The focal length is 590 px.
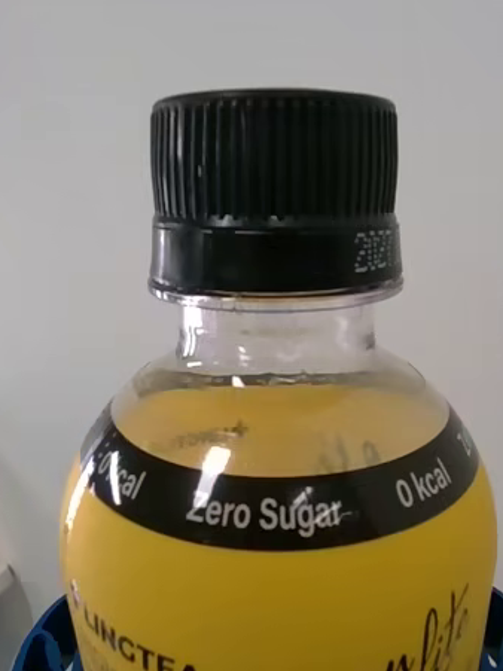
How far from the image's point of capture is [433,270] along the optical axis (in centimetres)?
22.7

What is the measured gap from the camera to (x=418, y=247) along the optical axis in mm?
229

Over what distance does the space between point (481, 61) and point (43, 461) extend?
1.606ft

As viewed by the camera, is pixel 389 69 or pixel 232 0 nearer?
pixel 389 69

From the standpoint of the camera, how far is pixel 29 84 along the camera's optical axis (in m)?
0.372

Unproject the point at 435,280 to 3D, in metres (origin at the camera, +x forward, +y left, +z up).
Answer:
(0.228, -0.072, 0.022)

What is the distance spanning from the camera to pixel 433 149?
0.215 metres

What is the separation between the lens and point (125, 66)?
31.1 cm

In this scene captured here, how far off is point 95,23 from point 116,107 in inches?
1.63

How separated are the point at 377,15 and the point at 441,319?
0.376 feet

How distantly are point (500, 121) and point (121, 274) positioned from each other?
245mm

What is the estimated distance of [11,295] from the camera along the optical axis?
482 mm

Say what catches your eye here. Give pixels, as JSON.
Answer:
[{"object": "black ribbed cap", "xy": [276, 197]}]

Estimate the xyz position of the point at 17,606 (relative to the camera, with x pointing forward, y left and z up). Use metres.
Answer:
(0.706, 0.287, -0.332)

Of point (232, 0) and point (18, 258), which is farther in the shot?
point (18, 258)

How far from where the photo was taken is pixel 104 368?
1.386ft

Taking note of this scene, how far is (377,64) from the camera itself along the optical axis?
0.221m

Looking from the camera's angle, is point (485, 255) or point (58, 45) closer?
point (485, 255)
